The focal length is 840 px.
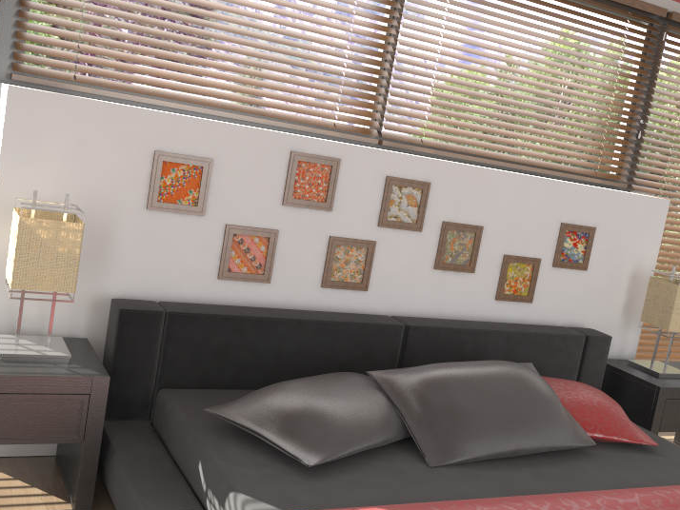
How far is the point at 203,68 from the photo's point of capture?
125 inches

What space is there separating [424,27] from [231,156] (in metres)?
1.14

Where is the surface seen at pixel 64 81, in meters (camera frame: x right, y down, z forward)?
(-0.96, -0.60, 2.98)

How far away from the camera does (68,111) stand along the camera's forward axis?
272 cm

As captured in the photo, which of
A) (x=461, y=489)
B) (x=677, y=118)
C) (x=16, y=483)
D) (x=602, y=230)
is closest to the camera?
(x=461, y=489)

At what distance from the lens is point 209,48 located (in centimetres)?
320

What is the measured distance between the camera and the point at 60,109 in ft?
8.87

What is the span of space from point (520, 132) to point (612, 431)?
4.99 ft

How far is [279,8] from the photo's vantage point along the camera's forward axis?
3.29m

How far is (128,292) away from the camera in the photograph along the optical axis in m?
2.92

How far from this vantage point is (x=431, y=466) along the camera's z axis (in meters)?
2.50

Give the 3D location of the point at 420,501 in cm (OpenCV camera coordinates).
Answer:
(22, 66, 225)

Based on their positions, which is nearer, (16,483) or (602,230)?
(16,483)

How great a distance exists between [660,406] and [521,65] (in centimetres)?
161

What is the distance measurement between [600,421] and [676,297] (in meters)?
0.96

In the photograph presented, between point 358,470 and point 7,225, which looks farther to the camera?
point 7,225

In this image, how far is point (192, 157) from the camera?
2.91 meters

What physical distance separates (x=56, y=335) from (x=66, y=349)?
0.25 m

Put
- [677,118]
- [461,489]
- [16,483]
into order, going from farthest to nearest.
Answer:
1. [677,118]
2. [16,483]
3. [461,489]

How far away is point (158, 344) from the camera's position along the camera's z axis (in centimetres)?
280

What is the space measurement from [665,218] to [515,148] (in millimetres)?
806

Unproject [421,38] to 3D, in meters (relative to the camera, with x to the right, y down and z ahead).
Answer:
(0.34, -0.90, 3.51)

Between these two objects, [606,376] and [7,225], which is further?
[606,376]
